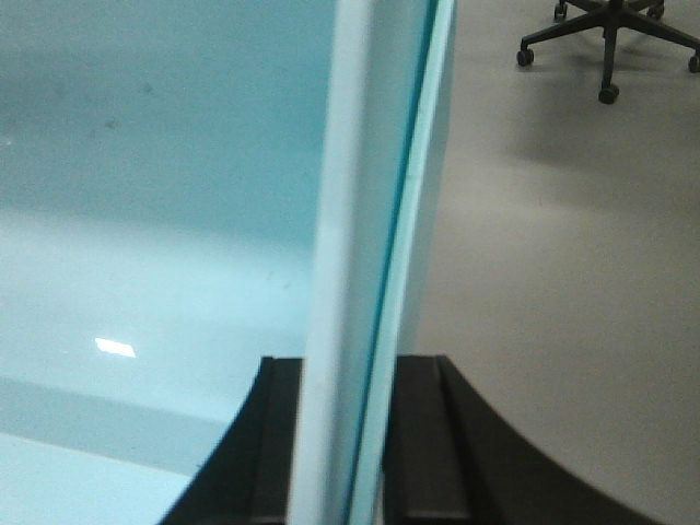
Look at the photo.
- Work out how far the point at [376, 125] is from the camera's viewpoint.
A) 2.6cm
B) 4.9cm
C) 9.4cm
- C) 9.4cm
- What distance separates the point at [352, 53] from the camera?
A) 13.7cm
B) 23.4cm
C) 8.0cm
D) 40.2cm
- C) 8.0cm
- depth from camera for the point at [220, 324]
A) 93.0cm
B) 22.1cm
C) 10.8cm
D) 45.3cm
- B) 22.1cm
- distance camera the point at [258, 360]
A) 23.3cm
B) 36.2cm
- A) 23.3cm
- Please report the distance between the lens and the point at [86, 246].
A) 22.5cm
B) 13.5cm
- A) 22.5cm
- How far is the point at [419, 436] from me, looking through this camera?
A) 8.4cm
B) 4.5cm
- A) 8.4cm
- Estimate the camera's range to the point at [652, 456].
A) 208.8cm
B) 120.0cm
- B) 120.0cm
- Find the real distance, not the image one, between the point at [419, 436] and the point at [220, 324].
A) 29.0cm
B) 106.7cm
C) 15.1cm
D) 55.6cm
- C) 15.1cm
